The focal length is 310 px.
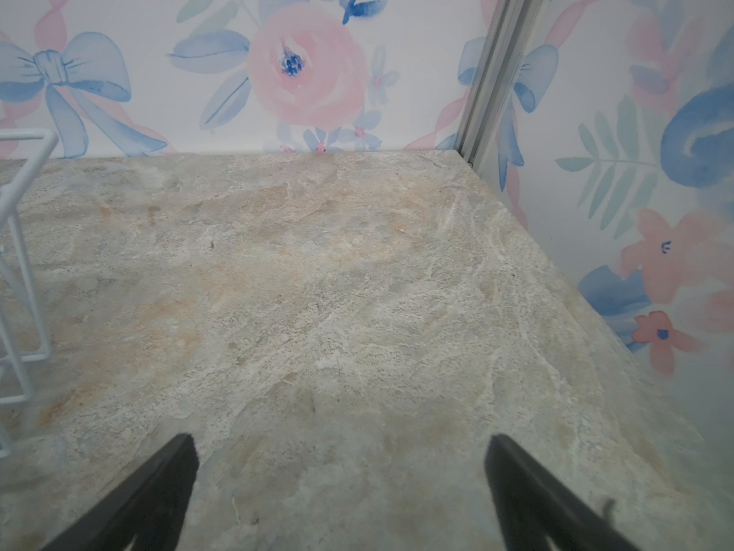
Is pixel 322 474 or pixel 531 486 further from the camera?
pixel 322 474

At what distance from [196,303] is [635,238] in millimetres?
369

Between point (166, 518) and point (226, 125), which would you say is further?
point (226, 125)

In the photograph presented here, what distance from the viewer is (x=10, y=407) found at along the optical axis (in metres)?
0.156

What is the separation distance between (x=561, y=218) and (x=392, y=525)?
13.19 inches

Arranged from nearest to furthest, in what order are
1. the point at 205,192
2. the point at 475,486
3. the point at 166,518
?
the point at 166,518, the point at 475,486, the point at 205,192

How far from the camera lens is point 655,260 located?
277 mm

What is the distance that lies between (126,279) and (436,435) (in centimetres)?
24.4

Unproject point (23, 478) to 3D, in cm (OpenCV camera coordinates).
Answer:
(-16.9, 9.4, 13.8)

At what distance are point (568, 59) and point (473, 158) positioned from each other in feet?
0.490

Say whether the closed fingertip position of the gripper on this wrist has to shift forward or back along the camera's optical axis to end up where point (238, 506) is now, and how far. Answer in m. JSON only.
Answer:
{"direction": "forward", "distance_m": 0.052}

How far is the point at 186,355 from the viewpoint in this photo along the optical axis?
19.1cm

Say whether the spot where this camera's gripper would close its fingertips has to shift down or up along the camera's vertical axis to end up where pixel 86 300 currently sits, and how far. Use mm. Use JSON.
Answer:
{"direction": "up", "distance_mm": 33}

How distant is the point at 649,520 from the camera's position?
0.564 ft

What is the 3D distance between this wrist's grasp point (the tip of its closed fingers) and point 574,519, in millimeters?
58

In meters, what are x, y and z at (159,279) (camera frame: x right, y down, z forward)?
(-0.162, 0.003, 0.228)

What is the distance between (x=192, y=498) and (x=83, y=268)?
0.785 feet

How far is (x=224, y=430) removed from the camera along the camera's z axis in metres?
0.166

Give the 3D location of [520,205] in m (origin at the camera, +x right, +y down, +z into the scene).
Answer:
(0.194, -0.085, 0.413)

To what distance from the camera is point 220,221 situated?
0.283m

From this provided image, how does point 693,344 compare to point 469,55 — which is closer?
point 693,344

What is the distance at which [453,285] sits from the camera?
0.867 feet

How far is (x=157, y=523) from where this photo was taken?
63 mm

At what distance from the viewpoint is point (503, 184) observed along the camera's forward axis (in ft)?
1.439

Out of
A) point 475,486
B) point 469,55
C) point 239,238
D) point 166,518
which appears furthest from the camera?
point 469,55

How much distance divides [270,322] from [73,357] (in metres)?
0.122

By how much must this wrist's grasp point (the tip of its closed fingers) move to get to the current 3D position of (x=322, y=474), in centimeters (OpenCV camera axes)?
(-1.5, 4.7, 6.6)
